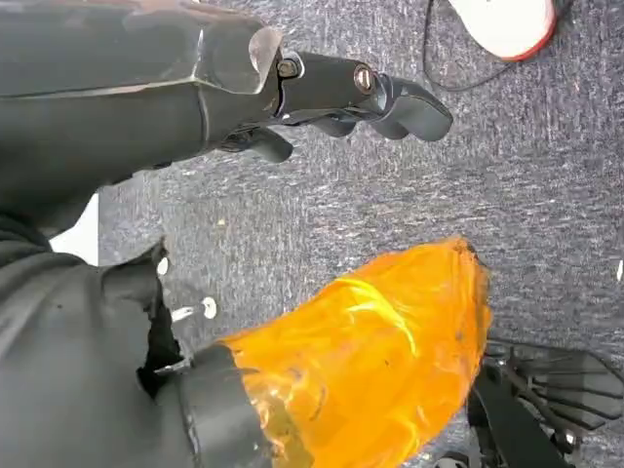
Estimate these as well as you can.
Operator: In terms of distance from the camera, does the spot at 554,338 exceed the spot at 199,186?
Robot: no
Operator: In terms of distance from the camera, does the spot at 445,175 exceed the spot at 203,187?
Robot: no
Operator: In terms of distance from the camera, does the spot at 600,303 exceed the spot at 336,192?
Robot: no
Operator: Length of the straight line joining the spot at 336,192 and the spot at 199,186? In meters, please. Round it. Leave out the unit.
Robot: 0.38
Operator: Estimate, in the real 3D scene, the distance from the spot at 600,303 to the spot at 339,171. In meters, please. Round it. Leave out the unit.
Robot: 0.43
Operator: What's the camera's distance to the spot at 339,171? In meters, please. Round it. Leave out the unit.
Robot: 0.71
